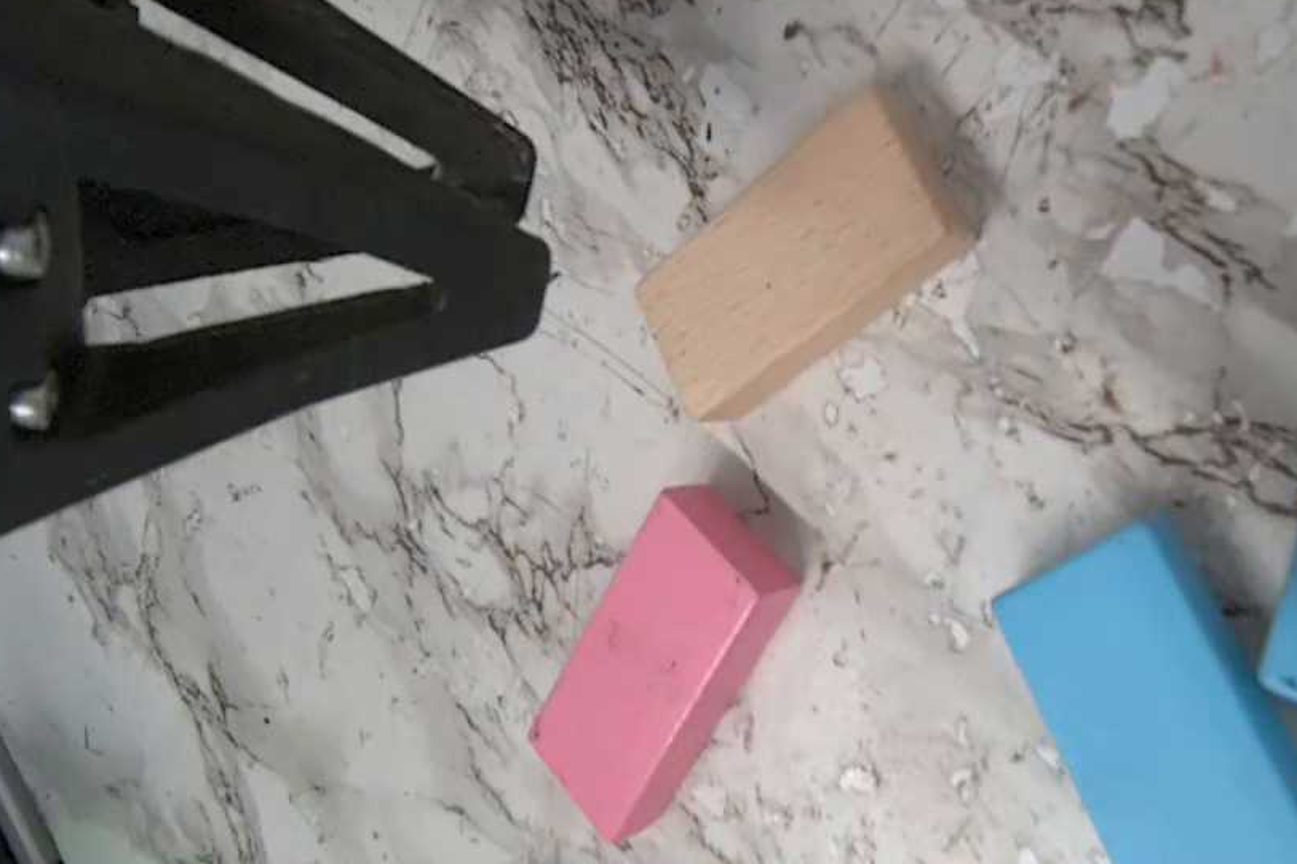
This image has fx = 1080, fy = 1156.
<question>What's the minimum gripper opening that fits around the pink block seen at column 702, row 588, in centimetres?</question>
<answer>Around 3.1 cm.</answer>
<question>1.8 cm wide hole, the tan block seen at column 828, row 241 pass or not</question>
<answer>No.</answer>
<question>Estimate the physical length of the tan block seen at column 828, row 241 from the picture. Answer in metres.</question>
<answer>Around 0.059 m.</answer>
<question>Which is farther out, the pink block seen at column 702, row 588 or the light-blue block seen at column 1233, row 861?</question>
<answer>The pink block.</answer>
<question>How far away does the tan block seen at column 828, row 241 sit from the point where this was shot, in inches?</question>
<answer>Around 7.3 in.</answer>
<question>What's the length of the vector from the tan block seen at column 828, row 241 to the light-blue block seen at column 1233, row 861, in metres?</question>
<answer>Around 0.107 m.</answer>
